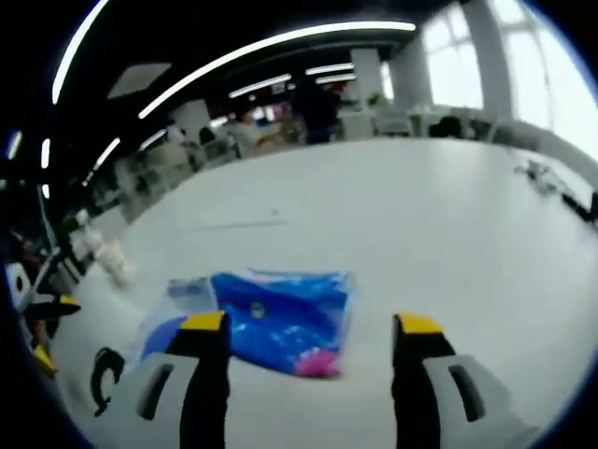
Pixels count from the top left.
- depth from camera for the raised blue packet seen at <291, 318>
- I'd estimate 6.4 inches.
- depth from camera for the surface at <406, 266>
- I'd estimate 8.0 inches.
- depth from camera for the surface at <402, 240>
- I'd estimate 9.4 inches.
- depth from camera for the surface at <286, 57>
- I'd estimate 138.7 inches.
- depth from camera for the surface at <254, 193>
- I'd estimate 19.0 inches.
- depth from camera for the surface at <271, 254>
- I'd estimate 10.6 inches.
